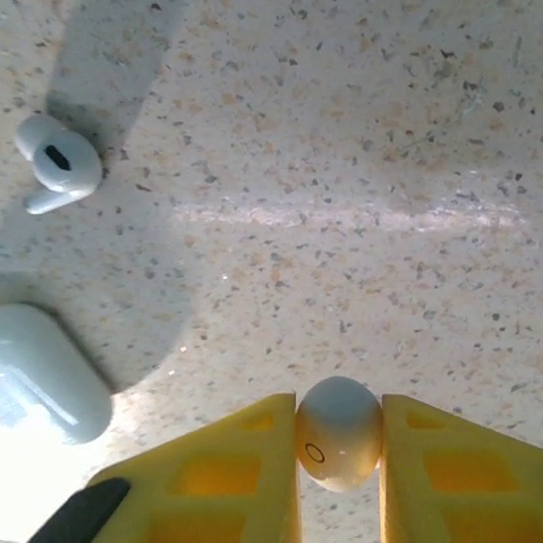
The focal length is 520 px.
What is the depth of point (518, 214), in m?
0.12
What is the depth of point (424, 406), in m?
0.08
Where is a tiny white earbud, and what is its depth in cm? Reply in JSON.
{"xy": [70, 165], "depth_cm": 12.4}
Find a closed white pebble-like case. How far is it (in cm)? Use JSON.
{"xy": [25, 371], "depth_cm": 16.7}
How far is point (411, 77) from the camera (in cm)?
11.1
